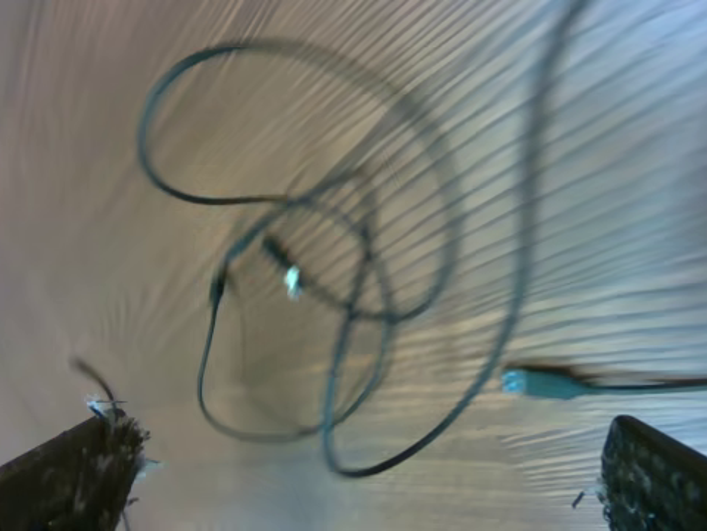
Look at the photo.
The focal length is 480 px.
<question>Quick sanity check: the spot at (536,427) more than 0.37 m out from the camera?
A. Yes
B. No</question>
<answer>B.</answer>
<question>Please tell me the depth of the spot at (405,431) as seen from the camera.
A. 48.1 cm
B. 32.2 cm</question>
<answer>B.</answer>
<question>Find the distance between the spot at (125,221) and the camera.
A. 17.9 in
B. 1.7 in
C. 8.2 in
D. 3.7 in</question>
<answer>A.</answer>
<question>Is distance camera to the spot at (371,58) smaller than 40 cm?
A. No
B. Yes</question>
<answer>B.</answer>
